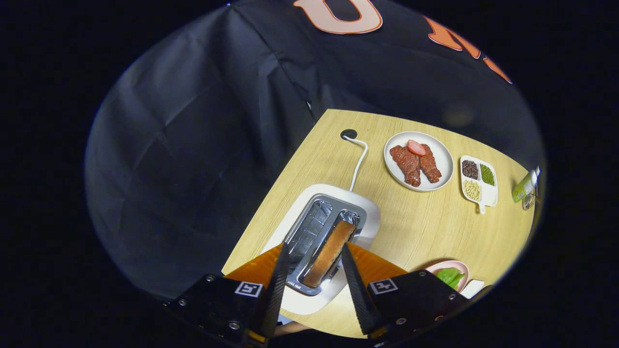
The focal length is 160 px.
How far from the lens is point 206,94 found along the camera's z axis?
475 mm

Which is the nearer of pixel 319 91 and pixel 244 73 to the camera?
pixel 244 73

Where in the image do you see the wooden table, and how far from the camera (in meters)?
(416,227), 0.289 meters

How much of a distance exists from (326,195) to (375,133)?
1.243 feet

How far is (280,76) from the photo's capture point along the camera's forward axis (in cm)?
63.2

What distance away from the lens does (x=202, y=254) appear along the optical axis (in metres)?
0.580

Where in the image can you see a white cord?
[359,162]

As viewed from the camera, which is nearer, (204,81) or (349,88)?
(204,81)

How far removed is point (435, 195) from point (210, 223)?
2.972 feet

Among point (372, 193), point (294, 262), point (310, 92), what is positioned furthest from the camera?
point (310, 92)

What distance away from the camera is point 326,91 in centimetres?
75.3

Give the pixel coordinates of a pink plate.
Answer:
[456, 265]

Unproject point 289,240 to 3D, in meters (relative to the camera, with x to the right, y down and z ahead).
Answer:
(-0.034, 0.096, 0.205)

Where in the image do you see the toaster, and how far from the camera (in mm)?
(321,239), 188 mm

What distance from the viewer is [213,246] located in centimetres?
64.9

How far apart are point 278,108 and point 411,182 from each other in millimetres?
768

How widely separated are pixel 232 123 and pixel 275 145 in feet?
0.983

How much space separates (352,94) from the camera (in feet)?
2.179

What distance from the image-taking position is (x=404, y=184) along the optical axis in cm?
34.0

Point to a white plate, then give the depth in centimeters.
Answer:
[445, 164], 32.4 centimeters

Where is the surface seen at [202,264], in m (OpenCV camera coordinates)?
(-0.593, 0.510, 0.567)

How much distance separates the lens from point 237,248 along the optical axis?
399 millimetres

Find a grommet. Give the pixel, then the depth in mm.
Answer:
(348,134), 509 mm
